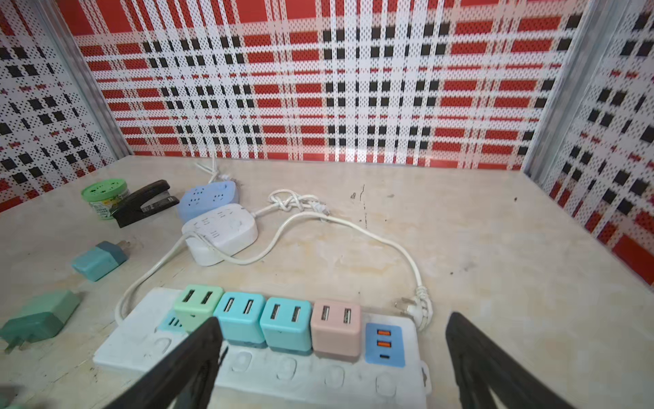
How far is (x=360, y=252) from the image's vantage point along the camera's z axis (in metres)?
0.347

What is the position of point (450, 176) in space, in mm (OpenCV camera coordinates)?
(273, -49, 525)

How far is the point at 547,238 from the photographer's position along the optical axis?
13.89 inches

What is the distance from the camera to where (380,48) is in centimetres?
51.8

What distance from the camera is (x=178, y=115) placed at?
690mm

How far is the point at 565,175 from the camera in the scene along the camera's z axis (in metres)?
0.489

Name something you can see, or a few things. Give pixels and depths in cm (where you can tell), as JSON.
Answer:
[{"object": "black stapler", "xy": [145, 203], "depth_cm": 44.6}, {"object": "green plug", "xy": [198, 302], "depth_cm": 20.2}, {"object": "knotted white cable", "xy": [353, 227]}, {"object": "white socket block", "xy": [220, 230], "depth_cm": 35.6}, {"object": "blue socket block", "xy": [208, 200], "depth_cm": 42.7}, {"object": "green round socket", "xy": [104, 196], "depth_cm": 42.4}]

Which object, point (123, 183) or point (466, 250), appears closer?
point (466, 250)

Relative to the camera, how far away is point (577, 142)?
465 mm

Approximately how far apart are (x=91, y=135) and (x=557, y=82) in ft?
3.992

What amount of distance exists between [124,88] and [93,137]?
0.582 feet

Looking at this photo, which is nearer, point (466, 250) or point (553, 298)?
point (553, 298)

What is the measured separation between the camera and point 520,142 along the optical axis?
1.793 ft

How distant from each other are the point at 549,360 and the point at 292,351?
246mm

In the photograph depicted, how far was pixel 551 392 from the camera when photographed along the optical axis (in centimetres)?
5.8

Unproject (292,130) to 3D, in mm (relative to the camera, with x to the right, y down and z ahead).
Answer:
(-112, -186, 662)

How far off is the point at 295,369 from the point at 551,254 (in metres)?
0.375

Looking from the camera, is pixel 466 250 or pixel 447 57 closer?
pixel 466 250
